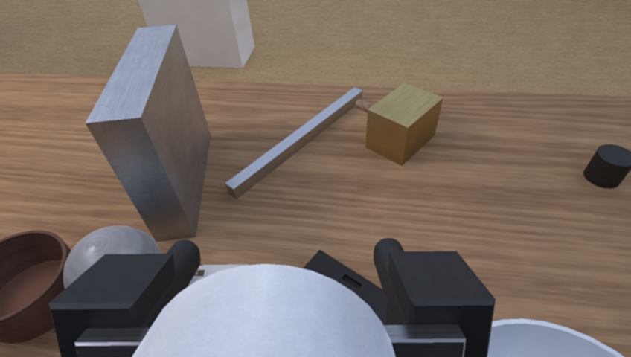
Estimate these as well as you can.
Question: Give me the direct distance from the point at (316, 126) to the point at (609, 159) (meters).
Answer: 0.29

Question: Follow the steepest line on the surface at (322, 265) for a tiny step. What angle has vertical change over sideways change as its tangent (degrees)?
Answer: 0

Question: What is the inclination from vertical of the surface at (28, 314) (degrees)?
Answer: 1

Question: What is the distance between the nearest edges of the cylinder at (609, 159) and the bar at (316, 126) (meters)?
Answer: 0.25

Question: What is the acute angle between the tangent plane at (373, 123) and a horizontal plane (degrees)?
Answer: 90

